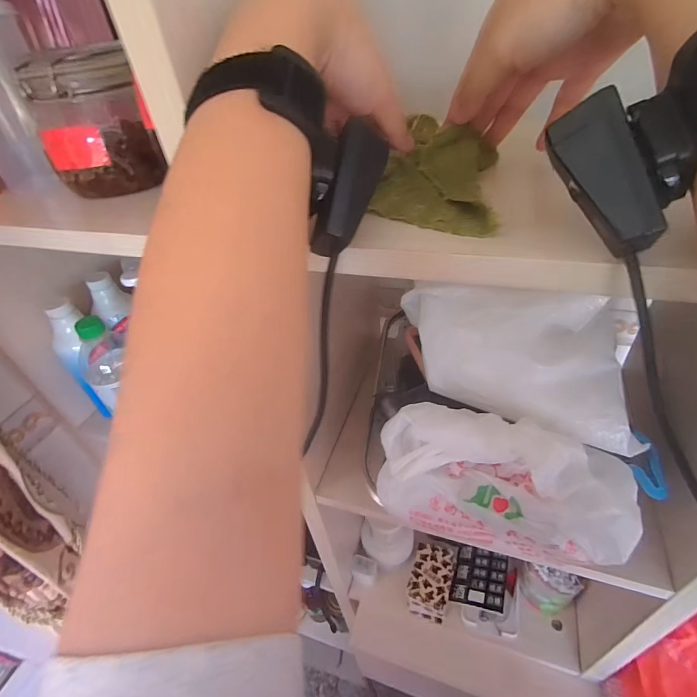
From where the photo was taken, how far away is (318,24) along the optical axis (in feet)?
0.673

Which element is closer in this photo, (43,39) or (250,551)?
(250,551)

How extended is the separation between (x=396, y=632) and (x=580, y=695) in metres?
0.262

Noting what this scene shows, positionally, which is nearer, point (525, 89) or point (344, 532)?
point (525, 89)

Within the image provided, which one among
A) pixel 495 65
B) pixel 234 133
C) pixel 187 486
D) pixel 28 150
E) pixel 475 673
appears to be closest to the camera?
pixel 187 486

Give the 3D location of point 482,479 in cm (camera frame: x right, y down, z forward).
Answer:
(10.5, 10.3, 31.1)

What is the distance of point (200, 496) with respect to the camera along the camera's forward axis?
0.409 feet

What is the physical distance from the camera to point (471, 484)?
0.317 meters

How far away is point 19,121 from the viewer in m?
0.361

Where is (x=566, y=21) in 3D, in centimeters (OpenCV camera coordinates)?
(11.2, -16.8, 20.3)

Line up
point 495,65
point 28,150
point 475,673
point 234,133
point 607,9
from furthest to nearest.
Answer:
1. point 475,673
2. point 28,150
3. point 495,65
4. point 607,9
5. point 234,133

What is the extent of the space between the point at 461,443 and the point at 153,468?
0.241 metres

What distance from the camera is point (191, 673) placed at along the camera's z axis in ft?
0.371

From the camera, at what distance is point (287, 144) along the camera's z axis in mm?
167

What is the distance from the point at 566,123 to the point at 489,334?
150 mm

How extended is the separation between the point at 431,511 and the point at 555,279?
0.210 meters

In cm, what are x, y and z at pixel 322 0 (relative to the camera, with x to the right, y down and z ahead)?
(-1.3, -17.8, 20.2)

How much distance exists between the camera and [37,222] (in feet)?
1.333

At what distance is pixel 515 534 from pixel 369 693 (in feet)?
3.933

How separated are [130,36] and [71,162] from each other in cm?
17.3

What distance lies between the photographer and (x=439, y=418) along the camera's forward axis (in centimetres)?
31.6

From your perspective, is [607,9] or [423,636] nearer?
[607,9]

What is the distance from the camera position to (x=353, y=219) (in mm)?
213
